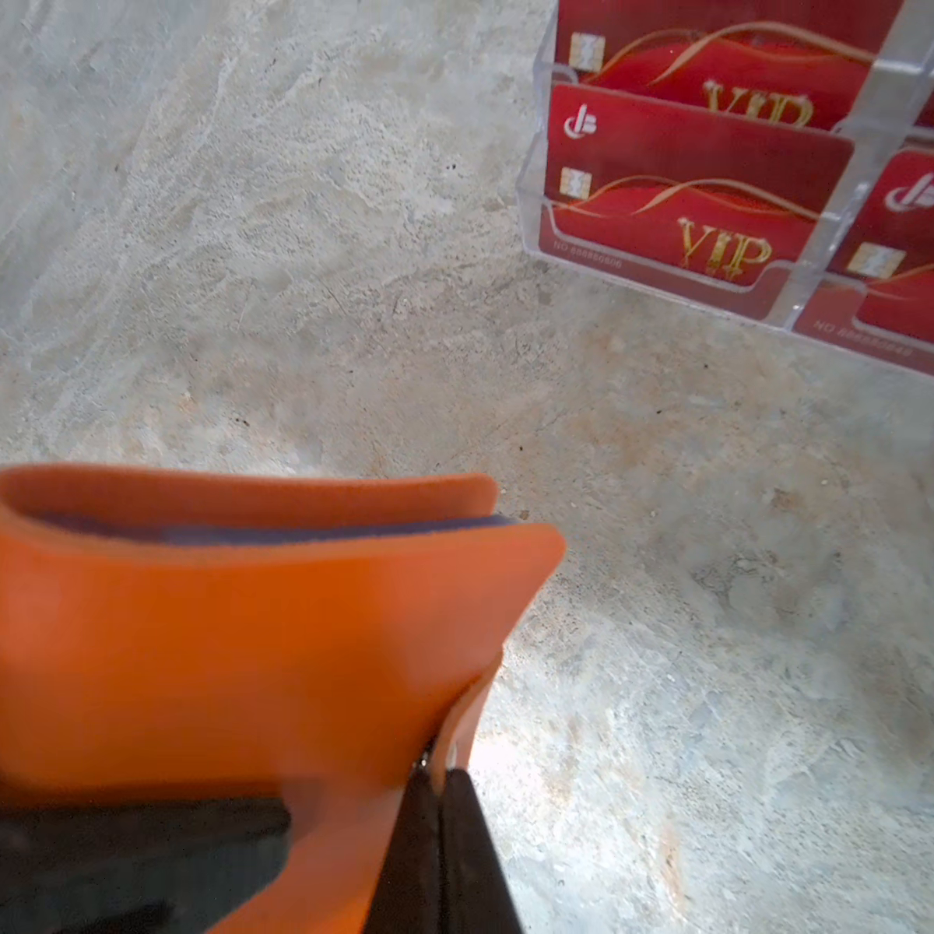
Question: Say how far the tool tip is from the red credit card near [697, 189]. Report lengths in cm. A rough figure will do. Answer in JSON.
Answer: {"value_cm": 18}

